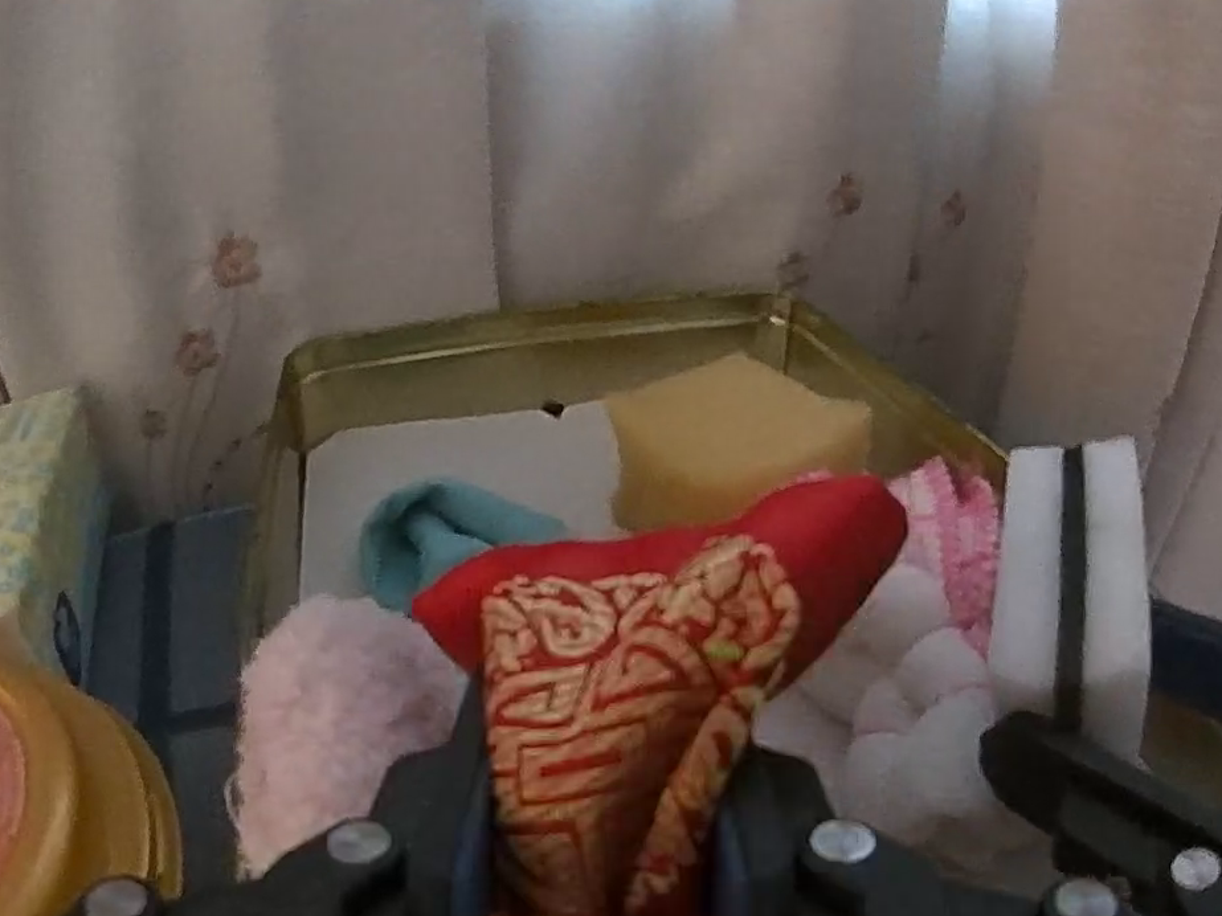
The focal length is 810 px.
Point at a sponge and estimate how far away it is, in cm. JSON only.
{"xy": [707, 437], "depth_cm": 22.9}
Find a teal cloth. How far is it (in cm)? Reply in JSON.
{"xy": [428, 527], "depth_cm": 22.1}
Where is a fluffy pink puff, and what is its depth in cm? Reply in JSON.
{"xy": [347, 688], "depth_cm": 12.5}
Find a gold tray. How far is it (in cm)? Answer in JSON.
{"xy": [502, 360], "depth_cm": 30.0}
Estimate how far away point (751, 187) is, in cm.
29.0
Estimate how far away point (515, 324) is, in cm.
29.5
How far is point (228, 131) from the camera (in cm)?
21.6
